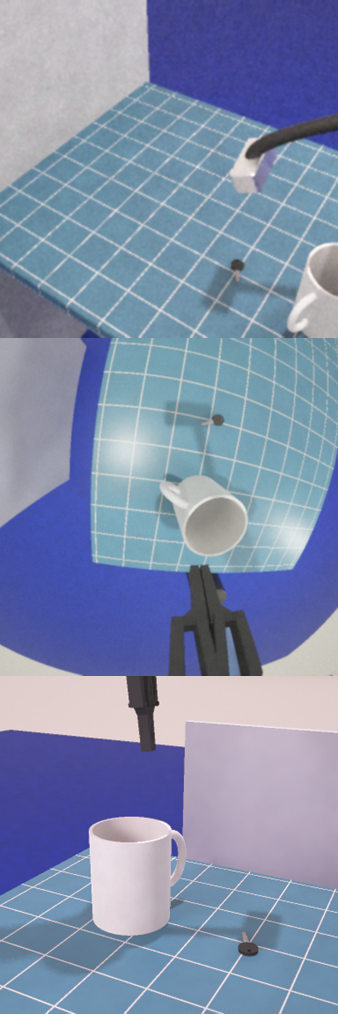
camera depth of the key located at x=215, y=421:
26.5 cm
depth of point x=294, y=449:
29.7 cm
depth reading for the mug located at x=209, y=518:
32.5 cm
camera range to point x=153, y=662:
193.8 cm
